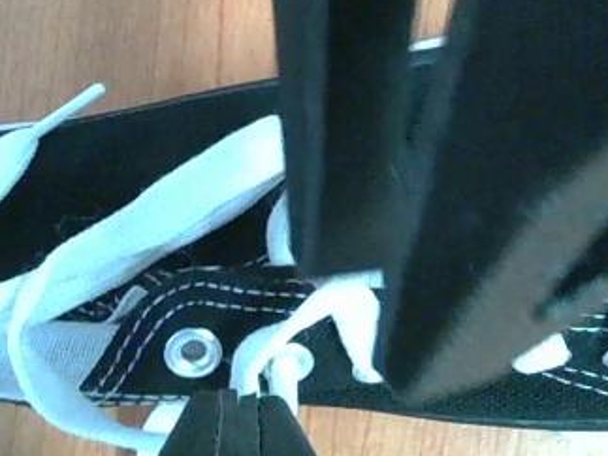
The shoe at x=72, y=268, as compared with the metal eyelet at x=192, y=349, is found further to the left in the image.
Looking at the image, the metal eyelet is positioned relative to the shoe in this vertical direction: down.
